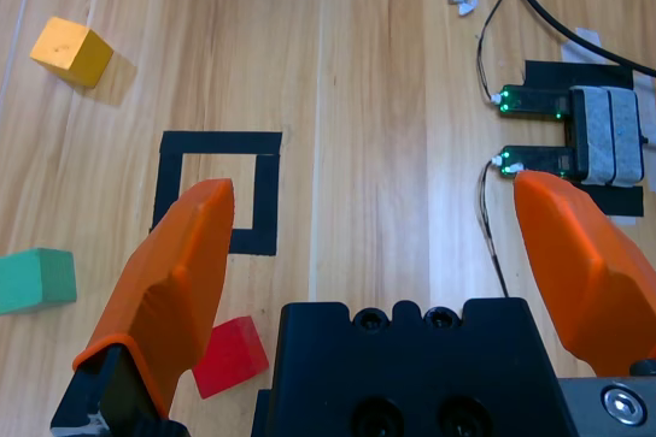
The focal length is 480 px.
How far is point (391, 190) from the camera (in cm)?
37.8
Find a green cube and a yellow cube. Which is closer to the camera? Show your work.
Green cube: pixel (30, 281), depth ≈ 33.4 cm
Yellow cube: pixel (71, 51), depth ≈ 38.5 cm
Depths: 33.4 < 38.5
Answer: green cube
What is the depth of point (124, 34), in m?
0.43
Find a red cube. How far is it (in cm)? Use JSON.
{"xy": [230, 355], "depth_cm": 31.4}
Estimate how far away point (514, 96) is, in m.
0.38
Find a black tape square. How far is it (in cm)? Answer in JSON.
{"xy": [267, 196], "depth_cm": 38.3}
